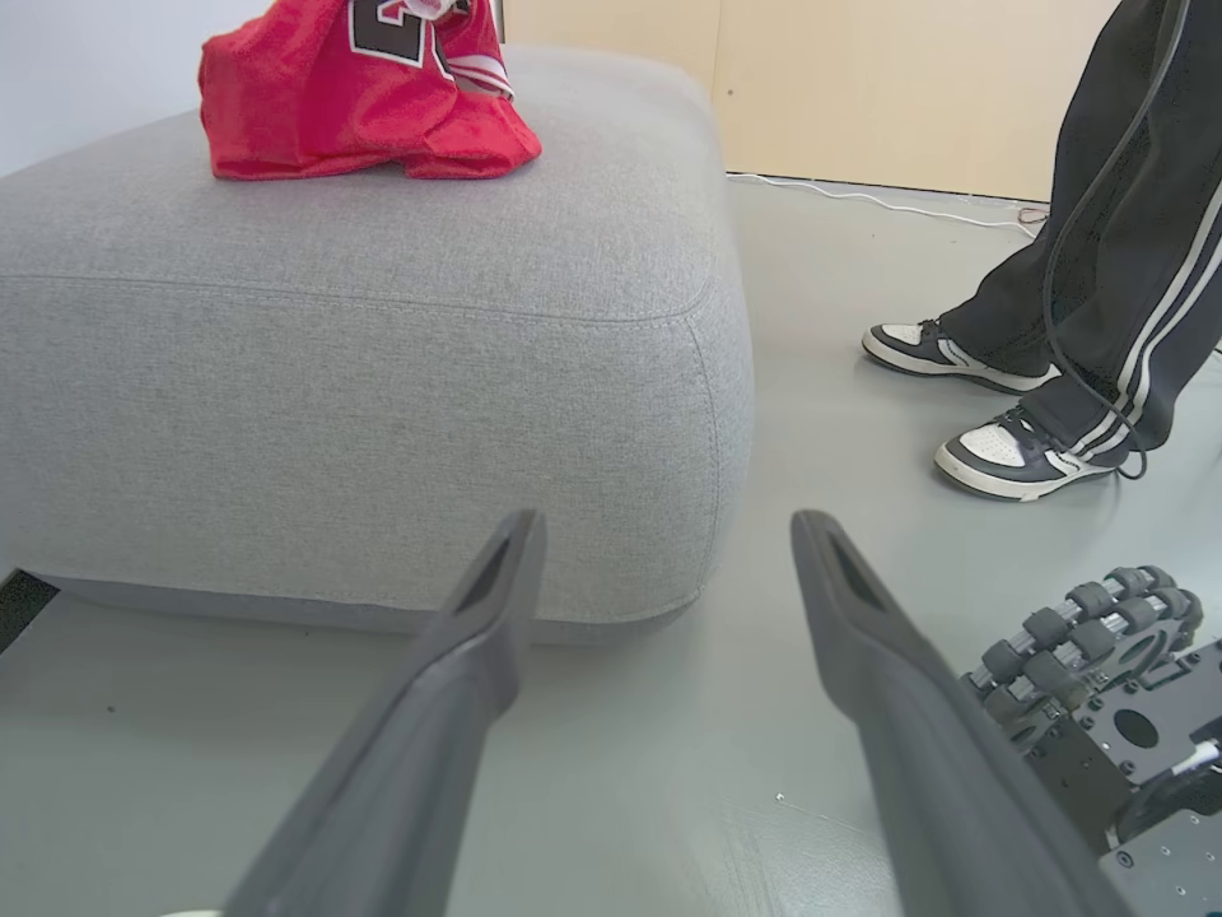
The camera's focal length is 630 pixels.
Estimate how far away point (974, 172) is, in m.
1.80
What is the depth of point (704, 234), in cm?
43.0
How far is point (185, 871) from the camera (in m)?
0.37
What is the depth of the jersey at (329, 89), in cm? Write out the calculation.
Actual size ≈ 18.9 cm
Endpoints: (200, 90), (511, 89)
Apparent size = √((511 − 200)² + (90 − 89)²) = 311 px
Distance = focal length × actual size / apparent size = 630 × 18.9 / 311 = 38.3 cm
